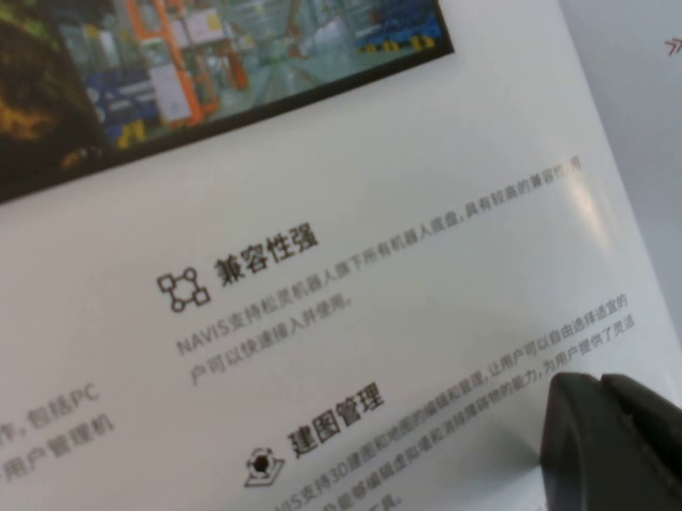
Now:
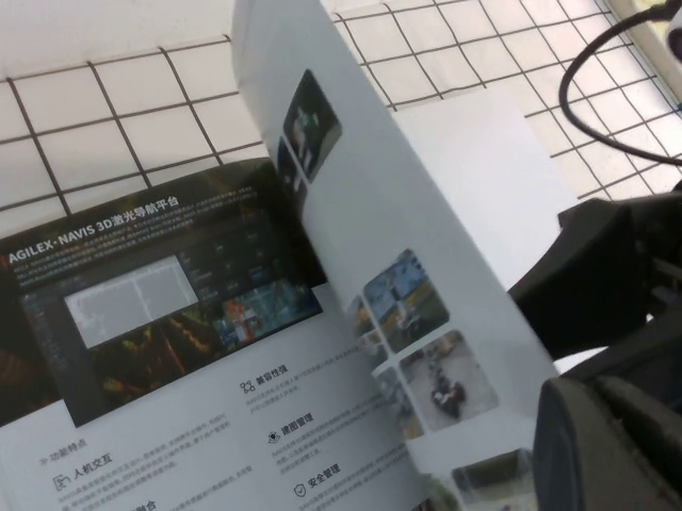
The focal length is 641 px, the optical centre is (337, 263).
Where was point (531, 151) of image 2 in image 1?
out of view
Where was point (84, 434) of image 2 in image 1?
out of view
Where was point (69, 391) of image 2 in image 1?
out of view
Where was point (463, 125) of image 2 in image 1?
out of view
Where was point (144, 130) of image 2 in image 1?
out of view
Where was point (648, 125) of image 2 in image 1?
out of view
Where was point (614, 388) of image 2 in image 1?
on the gripper
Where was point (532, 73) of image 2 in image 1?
out of view
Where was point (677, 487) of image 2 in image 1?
on the gripper
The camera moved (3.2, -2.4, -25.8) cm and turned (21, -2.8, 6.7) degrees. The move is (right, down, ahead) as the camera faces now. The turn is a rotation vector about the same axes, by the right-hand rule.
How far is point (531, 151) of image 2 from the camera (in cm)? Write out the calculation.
In image 1: out of view, so can't triangulate
Depth ≈ 53.6 cm
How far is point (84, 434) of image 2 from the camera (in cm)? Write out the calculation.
In image 1: out of view, so can't triangulate
Depth ≈ 34.0 cm
